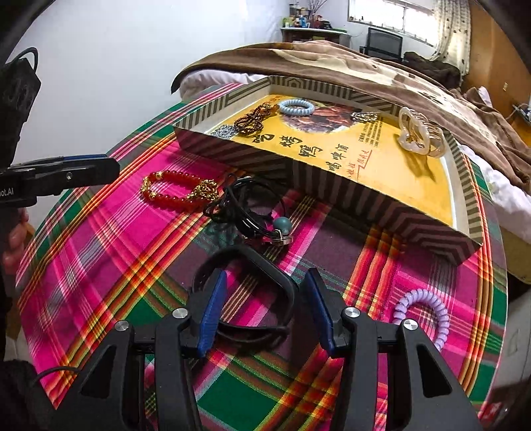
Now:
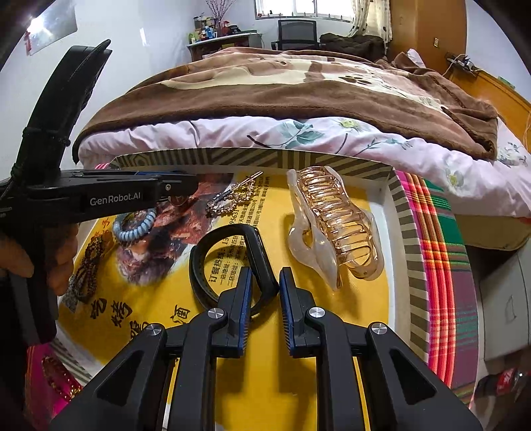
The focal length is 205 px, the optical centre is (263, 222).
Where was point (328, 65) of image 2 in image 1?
[410, 80]
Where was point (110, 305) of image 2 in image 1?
[278, 137]
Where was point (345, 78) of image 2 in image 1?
[423, 93]
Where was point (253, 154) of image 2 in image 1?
[378, 101]
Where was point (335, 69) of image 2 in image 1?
[415, 84]
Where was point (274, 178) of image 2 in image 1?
[385, 119]
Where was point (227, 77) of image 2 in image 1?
[329, 63]
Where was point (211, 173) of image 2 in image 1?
[347, 105]
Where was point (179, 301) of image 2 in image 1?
[340, 143]
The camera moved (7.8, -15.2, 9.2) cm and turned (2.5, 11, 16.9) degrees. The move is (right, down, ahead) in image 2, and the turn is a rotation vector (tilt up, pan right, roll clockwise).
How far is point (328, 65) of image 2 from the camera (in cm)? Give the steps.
Same point in image 1: (410, 80)
Lens distortion: too large to triangulate
Depth: about 75.0 cm
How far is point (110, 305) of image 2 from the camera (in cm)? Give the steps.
Same point in image 1: (278, 137)
Lens distortion: too large to triangulate
Depth: about 12.6 cm
